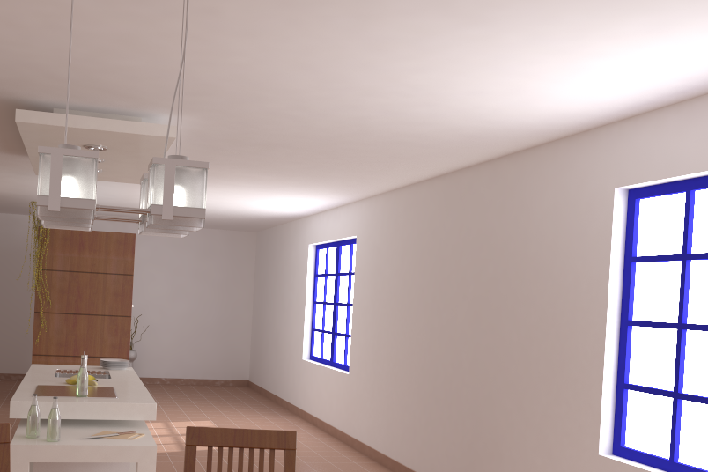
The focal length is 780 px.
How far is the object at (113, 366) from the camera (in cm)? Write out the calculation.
Opposite edges: (101, 364), (129, 365)
True size ≈ 23.0 cm
Apparent size = sqrt((129 - 101)^2 + (365 - 364)^2) = 28 px
Depth = focal length * true size / apparent size = 780 * 23.0 / 28 = 640.7 cm
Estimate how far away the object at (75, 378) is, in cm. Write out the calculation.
Opposite edges: (66, 379), (97, 379)
True size ≈ 20.8 cm
Apparent size = 97 - 66 = 31 px
Depth = focal length * true size / apparent size = 780 * 20.8 / 31 = 523.4 cm
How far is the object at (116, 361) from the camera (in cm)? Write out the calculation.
Opposite edges: (100, 360), (128, 361)
True size ≈ 23.6 cm
Apparent size = sqrt((128 - 100)^2 + (361 - 360)^2) = 28 px
Depth = focal length * true size / apparent size = 780 * 23.6 / 28 = 657.4 cm
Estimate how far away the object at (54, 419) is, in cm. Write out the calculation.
Opposite edges: (55, 396), (53, 441)
True size ≈ 23.5 cm
Apparent size = sqrt((55 - 53)^2 + (441 - 396)^2) = 45 px
Depth = focal length * true size / apparent size = 780 * 23.5 / 45 = 407.3 cm
